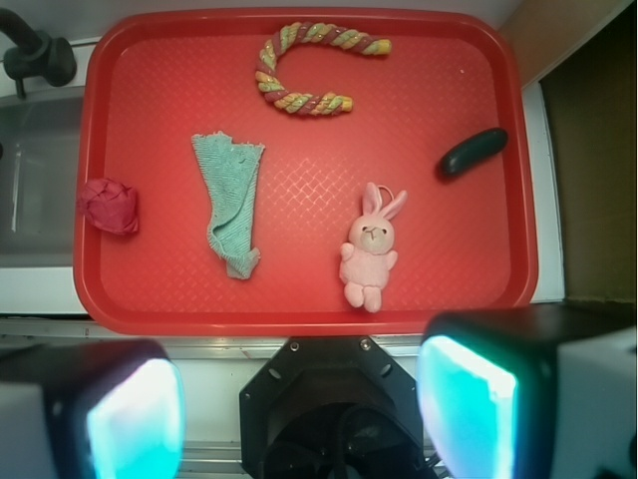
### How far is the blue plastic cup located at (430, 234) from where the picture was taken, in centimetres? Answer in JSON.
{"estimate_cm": null}

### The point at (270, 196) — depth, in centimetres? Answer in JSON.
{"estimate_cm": 29.8}

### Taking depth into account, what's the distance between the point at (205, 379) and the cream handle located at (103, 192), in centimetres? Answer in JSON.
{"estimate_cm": null}

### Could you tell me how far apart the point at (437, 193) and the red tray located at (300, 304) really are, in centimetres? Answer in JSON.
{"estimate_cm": 16.1}

